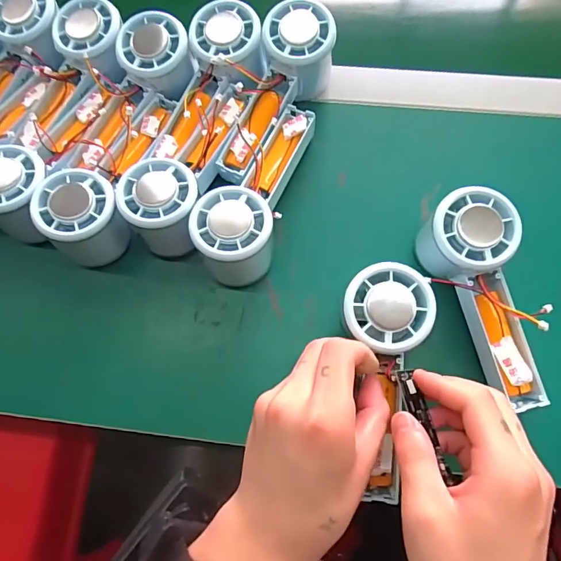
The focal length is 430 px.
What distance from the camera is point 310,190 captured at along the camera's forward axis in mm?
369

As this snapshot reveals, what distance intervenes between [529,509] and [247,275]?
0.229 m

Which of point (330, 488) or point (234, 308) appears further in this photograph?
point (234, 308)

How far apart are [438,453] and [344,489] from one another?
2.88 inches

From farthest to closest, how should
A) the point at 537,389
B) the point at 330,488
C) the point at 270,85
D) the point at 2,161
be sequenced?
the point at 270,85 → the point at 2,161 → the point at 537,389 → the point at 330,488

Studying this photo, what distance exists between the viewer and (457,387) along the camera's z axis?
9.57 inches

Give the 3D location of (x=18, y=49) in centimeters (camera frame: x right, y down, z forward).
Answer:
(-22.1, -19.4, 36.5)

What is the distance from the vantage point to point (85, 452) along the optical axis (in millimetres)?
556

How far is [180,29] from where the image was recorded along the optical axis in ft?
1.117

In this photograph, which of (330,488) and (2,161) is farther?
(2,161)

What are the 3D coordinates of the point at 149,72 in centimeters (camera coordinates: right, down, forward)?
(-10.4, -16.5, 34.4)

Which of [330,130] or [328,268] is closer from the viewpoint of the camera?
[328,268]

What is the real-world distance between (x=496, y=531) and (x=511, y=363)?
0.120 metres

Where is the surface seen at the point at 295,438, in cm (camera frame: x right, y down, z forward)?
(0.7, 8.1, 22.1)

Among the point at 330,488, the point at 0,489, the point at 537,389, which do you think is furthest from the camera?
the point at 0,489

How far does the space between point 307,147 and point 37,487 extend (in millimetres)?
478

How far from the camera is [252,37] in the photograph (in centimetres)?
34.0

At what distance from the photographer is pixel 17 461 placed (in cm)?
50.0

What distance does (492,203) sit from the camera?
291mm

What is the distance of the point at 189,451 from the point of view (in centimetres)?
36.4

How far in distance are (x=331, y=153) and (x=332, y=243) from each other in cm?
8.7

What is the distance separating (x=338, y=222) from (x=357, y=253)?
0.032 metres

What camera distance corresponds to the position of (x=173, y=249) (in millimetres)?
342
